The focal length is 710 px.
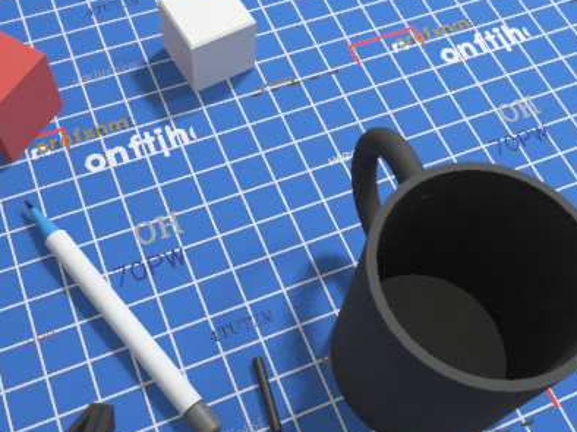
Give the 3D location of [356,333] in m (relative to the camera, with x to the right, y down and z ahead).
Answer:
(0.022, 0.037, 0.225)

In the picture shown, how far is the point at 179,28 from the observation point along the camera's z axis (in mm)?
309

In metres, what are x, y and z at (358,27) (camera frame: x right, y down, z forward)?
(0.035, -0.095, 0.359)

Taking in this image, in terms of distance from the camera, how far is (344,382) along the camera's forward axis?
260mm

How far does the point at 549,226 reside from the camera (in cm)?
22.6

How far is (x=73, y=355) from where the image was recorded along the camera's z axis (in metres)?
0.272

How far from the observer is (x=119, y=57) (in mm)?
340

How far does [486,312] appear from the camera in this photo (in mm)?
287

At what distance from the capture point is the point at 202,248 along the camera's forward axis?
296 millimetres

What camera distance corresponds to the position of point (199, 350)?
27.6 centimetres
